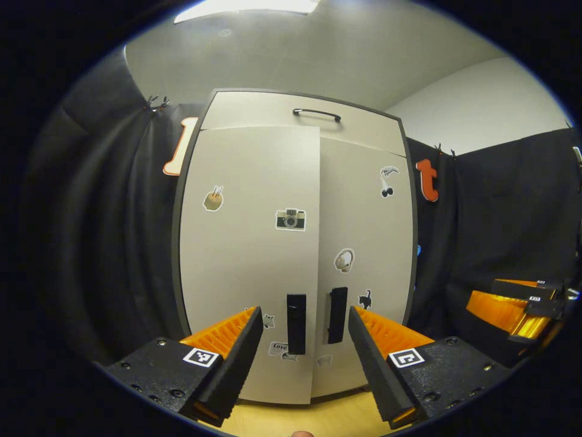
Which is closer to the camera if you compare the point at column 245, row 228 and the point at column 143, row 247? The point at column 245, row 228.
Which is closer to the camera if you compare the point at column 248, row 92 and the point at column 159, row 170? The point at column 248, row 92.
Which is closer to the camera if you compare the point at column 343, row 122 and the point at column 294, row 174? The point at column 294, row 174.
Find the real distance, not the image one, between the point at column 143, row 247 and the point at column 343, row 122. 80.3 centimeters.
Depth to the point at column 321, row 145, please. 39.1 centimeters.
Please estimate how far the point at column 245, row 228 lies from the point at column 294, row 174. 13.2 centimeters.
